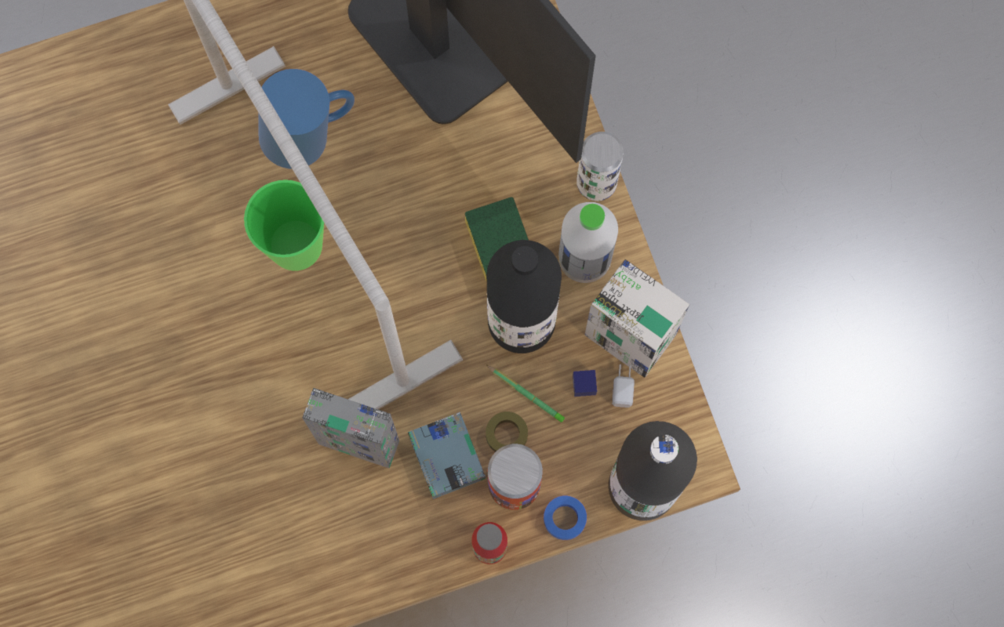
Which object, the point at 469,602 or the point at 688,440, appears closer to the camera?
the point at 688,440

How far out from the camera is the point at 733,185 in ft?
10.485

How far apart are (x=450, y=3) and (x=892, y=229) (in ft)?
3.969

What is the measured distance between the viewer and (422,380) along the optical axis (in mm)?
2314

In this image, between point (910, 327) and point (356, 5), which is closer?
point (356, 5)

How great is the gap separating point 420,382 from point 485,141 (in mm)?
337

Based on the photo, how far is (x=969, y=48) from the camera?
10.677ft

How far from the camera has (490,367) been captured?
2.324 metres

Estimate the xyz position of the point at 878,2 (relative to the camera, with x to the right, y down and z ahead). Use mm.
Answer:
(680, -561, 3274)

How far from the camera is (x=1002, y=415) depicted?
3103 millimetres

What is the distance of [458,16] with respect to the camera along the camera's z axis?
2267mm

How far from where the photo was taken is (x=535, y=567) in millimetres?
3044

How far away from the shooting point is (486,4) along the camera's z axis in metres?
2.110

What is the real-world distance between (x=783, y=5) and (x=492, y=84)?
3.416 feet

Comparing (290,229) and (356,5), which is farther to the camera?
(356,5)

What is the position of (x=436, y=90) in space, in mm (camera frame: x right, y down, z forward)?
(-87, -296, 2405)

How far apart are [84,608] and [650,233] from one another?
4.282ft
